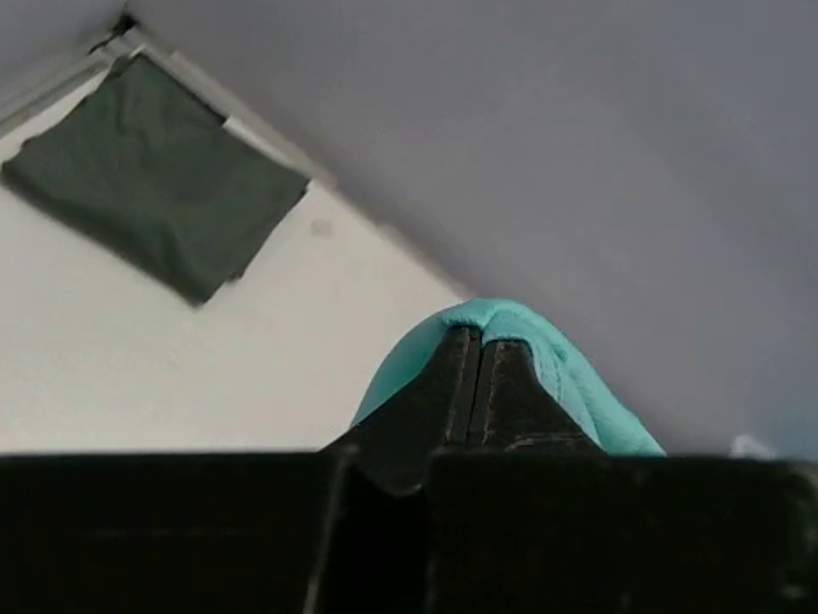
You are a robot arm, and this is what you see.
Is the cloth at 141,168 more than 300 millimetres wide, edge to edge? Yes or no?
No
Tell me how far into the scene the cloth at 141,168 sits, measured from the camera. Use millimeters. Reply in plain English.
Around 631 millimetres.
